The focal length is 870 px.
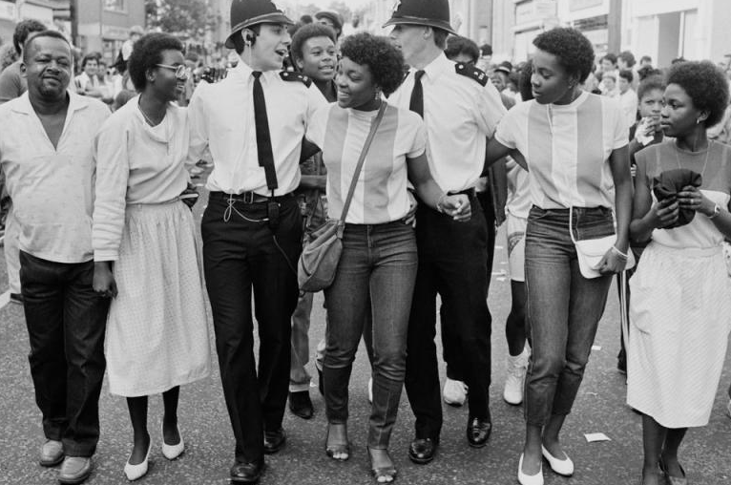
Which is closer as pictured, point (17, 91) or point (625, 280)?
point (625, 280)

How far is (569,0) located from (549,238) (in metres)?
27.2

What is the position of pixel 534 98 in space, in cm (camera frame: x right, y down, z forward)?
(78, -66, 402)

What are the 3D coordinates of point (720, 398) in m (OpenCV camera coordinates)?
(2.07, 0.91, 5.10)

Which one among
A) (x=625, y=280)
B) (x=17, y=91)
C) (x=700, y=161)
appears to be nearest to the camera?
(x=700, y=161)

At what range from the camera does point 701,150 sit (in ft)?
12.5

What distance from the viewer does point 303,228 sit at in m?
4.25

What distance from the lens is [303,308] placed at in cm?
507

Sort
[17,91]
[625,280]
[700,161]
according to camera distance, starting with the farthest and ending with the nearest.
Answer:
1. [17,91]
2. [625,280]
3. [700,161]

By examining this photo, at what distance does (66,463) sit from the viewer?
4.01 metres

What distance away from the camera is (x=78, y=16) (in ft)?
166

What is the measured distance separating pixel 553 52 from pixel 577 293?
110cm

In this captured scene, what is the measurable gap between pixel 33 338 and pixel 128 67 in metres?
1.34

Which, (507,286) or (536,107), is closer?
(536,107)

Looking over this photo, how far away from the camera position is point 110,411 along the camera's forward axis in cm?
485

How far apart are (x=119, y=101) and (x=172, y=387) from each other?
7.63 ft

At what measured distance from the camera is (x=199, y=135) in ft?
13.4

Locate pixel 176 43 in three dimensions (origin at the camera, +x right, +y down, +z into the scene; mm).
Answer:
(-871, -915, 3970)

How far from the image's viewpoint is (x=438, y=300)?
7093 mm

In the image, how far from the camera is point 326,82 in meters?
5.15

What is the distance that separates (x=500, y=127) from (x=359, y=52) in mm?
811

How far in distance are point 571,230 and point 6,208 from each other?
6.85m
